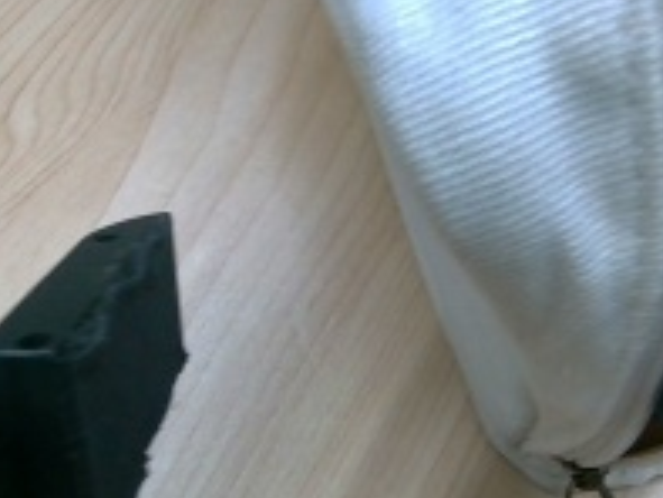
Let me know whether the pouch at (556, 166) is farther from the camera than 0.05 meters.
Yes

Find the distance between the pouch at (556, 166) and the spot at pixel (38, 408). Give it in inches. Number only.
2.1

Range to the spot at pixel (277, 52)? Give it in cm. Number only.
21.0

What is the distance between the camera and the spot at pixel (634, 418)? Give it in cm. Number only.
9.1

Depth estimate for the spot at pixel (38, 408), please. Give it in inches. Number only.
2.8

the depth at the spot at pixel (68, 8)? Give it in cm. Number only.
22.1

